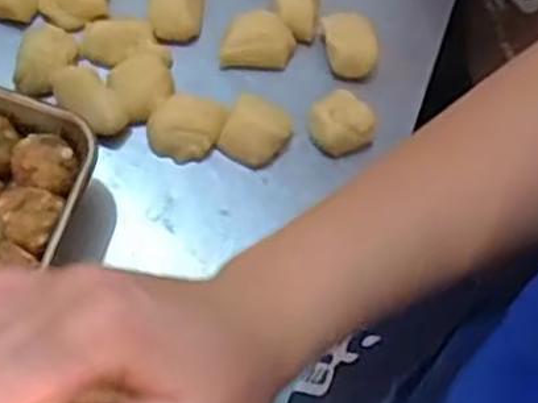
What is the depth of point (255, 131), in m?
0.630
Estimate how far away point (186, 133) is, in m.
0.636
